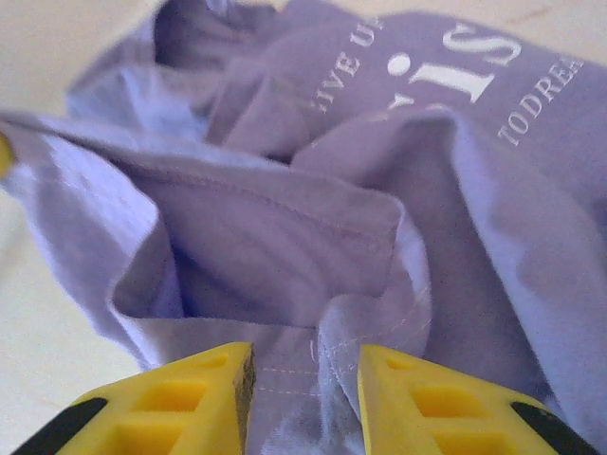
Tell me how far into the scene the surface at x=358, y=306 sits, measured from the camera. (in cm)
About 11.8 cm.
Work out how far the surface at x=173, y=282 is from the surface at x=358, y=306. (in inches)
I'd say 2.5 in.
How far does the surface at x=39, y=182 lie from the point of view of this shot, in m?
Roughly 0.127 m.
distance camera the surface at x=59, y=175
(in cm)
12.6 cm, roughly.
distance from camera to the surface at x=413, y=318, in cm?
It's roughly 11.6 cm from the lens.
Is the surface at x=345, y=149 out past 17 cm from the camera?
no
